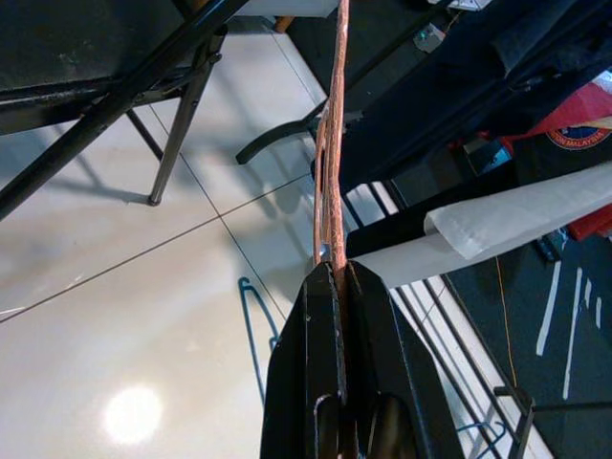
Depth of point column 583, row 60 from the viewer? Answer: 595 mm.
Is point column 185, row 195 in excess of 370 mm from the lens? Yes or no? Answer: yes
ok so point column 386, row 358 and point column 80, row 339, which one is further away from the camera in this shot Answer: I'd go with point column 80, row 339.
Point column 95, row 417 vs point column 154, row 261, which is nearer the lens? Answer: The nearer one is point column 95, row 417.
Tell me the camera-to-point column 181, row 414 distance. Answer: Somewhere near 739 mm.
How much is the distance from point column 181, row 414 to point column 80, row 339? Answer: roughly 236 mm
